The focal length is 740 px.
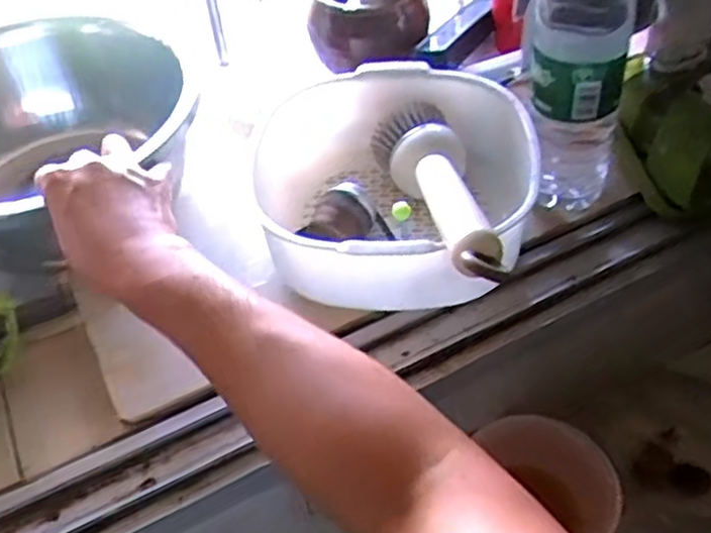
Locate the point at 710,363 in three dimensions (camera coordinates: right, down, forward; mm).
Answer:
(335, 92, 701)

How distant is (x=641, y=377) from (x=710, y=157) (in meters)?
0.185

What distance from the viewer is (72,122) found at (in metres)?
0.623

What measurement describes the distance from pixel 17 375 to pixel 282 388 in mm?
238

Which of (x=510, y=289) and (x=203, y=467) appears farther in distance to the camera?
(x=510, y=289)

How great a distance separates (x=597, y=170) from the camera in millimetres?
574

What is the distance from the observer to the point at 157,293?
1.350 ft

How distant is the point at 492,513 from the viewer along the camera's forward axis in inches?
12.20

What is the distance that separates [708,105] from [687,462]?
27.2cm

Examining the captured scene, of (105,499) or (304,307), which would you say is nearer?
(105,499)

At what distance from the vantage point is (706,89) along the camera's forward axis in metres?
0.553

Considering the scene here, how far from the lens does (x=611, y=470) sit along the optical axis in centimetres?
53.2

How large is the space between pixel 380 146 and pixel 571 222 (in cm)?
16.3

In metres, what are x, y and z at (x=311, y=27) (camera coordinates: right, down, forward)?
(-0.040, -0.219, 0.678)

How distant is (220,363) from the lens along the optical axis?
0.393 m

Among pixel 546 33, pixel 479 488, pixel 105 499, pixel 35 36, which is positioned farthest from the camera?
pixel 35 36

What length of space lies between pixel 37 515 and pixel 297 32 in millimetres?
463

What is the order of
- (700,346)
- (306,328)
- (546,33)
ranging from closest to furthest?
(306,328), (546,33), (700,346)

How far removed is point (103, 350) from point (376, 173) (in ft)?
0.860

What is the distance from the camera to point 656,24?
26.43 inches

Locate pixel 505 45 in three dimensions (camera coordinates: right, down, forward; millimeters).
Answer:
(151, -222, 744)

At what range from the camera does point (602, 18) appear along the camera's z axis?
1.594 feet
